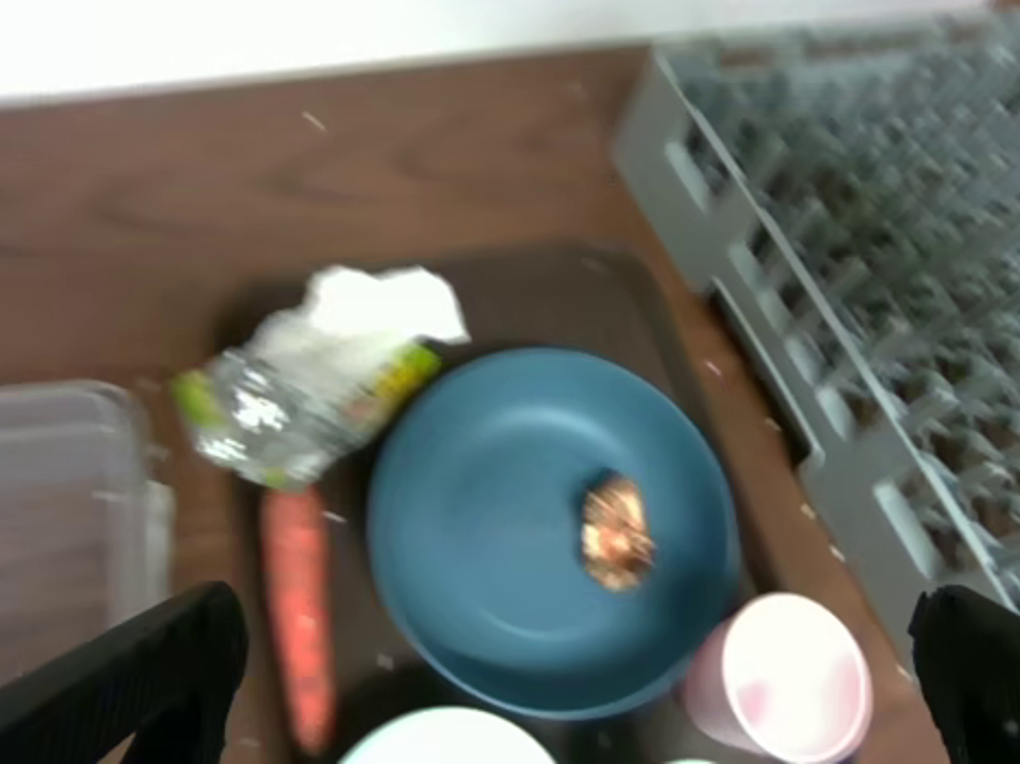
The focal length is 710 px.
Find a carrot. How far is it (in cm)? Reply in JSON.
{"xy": [293, 612], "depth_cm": 35.1}
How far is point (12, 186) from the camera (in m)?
0.444
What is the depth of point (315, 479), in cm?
40.7
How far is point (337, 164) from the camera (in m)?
0.520
